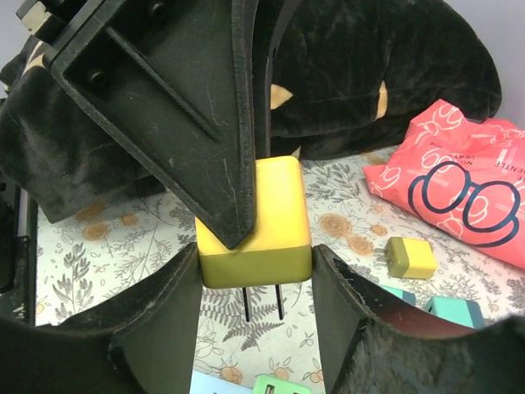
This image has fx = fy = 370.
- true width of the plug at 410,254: 50 millimetres.
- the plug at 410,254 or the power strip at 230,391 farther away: The plug.
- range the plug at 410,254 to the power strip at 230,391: 236 millimetres.
